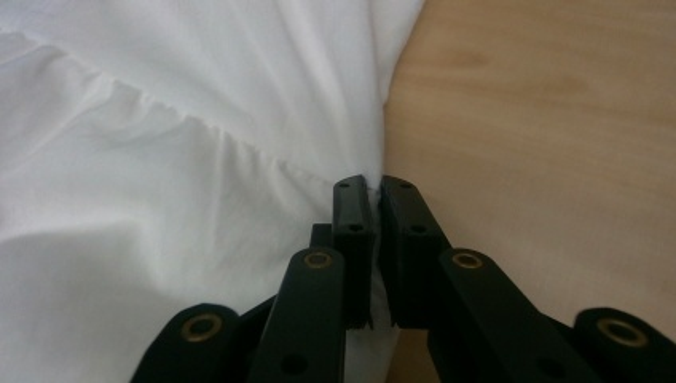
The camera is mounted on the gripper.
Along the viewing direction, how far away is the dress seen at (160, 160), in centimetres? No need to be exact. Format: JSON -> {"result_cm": 13}
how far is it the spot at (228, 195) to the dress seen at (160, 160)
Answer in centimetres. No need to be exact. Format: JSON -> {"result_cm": 4}
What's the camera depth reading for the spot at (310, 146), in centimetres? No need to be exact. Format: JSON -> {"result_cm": 12}
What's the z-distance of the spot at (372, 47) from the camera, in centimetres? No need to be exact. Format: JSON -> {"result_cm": 14}
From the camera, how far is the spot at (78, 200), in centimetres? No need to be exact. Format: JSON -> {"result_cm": 12}
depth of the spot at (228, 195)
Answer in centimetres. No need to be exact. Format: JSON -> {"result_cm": 12}
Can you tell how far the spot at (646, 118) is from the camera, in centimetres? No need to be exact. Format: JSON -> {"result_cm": 12}
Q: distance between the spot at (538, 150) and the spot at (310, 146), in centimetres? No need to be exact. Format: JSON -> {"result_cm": 8}
